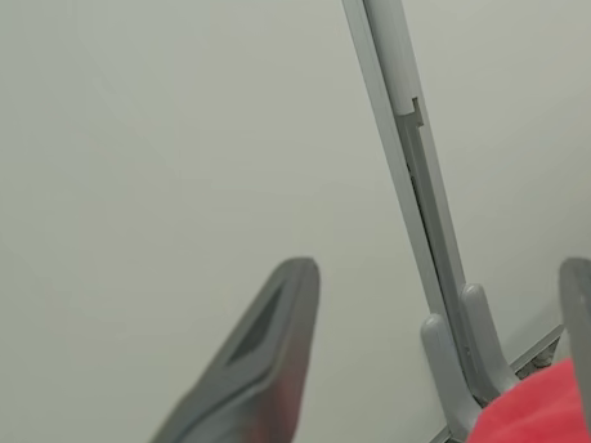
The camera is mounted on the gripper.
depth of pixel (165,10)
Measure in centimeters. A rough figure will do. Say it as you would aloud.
Fifty-seven centimetres
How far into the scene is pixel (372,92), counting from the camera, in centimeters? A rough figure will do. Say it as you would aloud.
Sixty-nine centimetres
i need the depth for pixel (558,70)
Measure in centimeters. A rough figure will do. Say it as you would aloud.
Eighty-five centimetres
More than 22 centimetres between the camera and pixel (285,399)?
No
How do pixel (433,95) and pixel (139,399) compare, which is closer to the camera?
Pixel (139,399)
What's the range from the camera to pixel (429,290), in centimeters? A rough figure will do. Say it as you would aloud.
Seventy-seven centimetres
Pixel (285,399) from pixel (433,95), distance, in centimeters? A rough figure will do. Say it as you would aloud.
Sixty-nine centimetres
